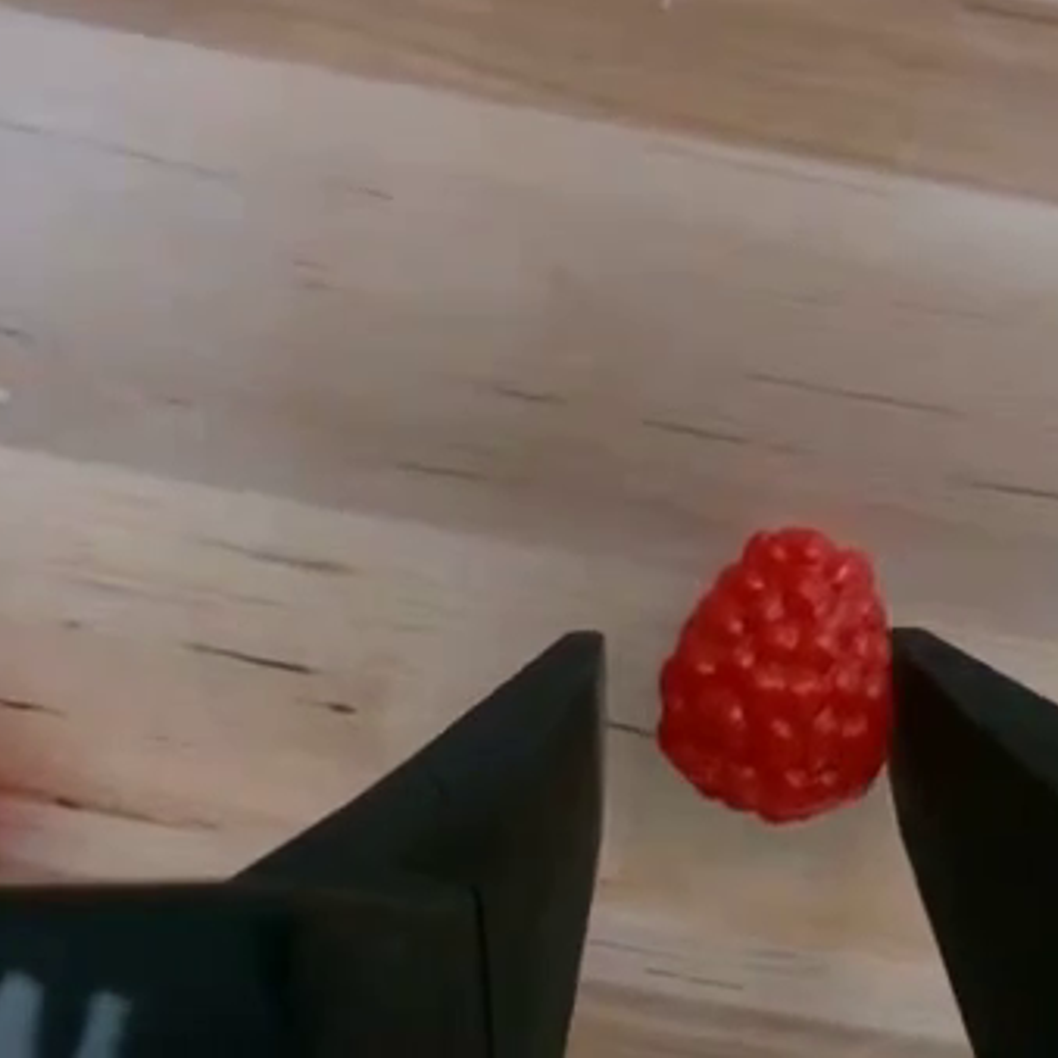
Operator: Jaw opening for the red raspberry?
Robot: about 0.022 metres
